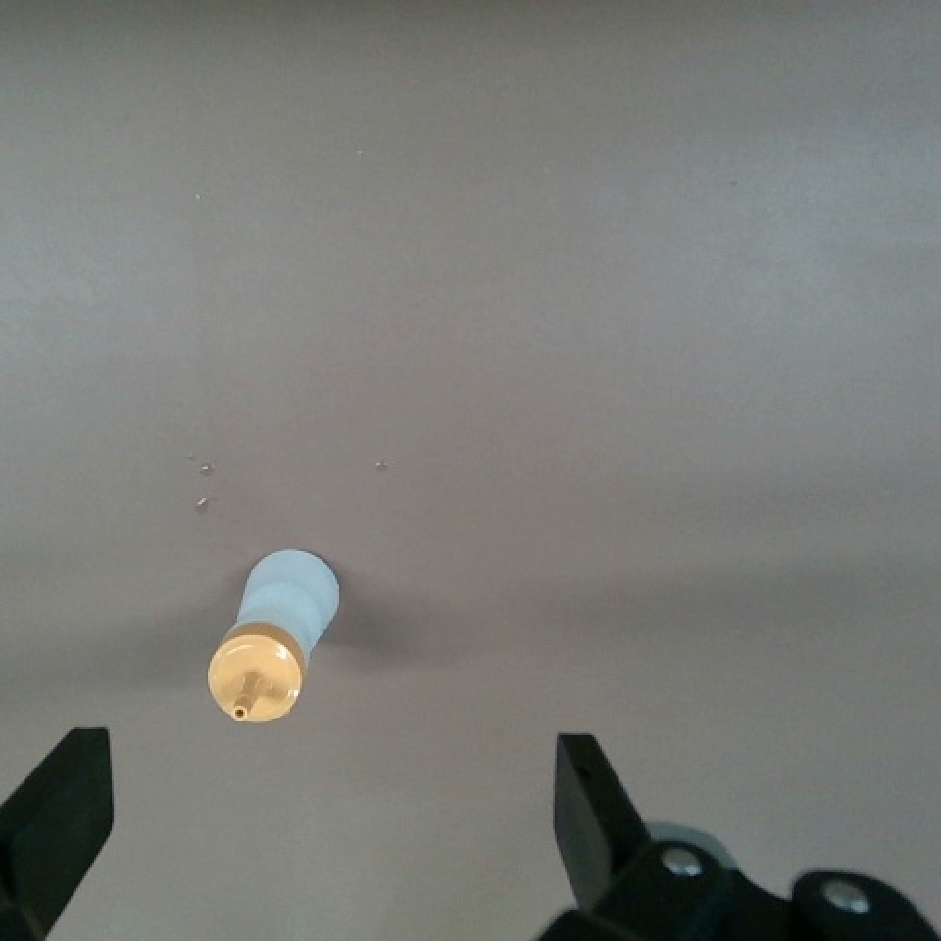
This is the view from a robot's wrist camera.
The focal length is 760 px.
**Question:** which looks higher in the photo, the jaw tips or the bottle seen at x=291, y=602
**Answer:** the bottle seen at x=291, y=602

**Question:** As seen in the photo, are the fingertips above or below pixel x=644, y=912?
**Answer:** above

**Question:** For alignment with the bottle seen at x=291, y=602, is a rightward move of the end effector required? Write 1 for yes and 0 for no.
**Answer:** 0

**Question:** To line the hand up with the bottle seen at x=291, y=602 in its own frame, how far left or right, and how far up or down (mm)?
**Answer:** left by 49; down by 61

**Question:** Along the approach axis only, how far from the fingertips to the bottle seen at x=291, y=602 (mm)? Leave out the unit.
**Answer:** 320

